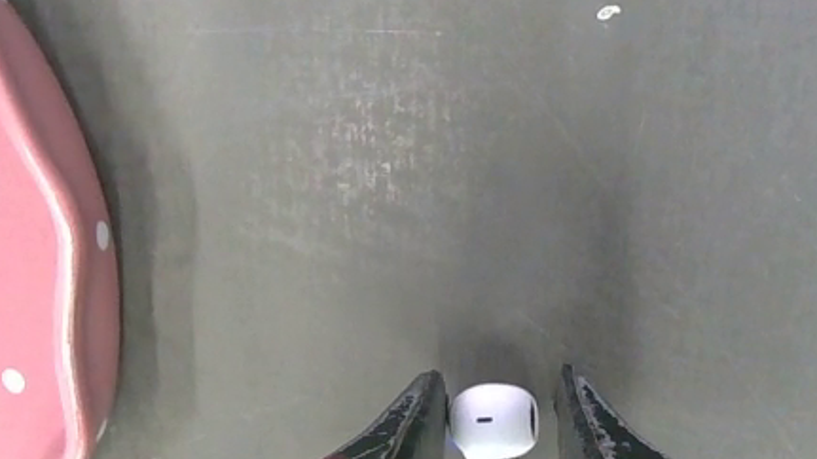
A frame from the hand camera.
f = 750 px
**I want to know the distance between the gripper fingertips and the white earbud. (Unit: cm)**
0.6 cm

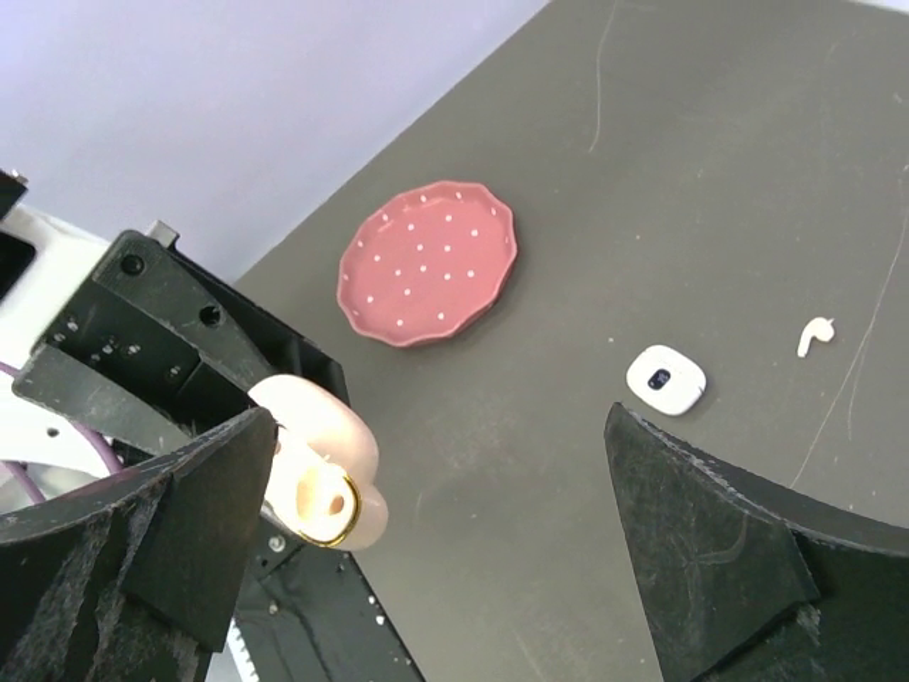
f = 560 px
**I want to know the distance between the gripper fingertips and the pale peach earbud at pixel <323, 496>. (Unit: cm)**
4.7 cm

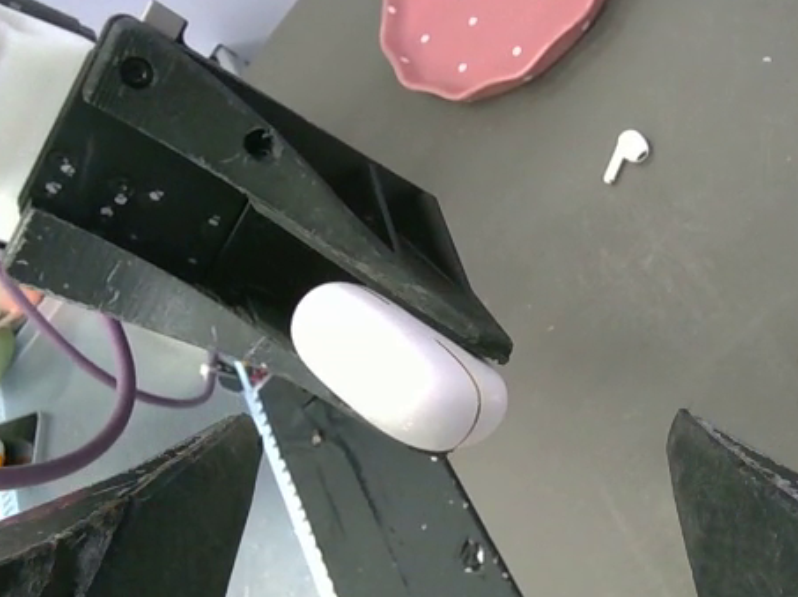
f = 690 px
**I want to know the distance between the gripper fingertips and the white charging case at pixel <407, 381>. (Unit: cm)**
1.7 cm

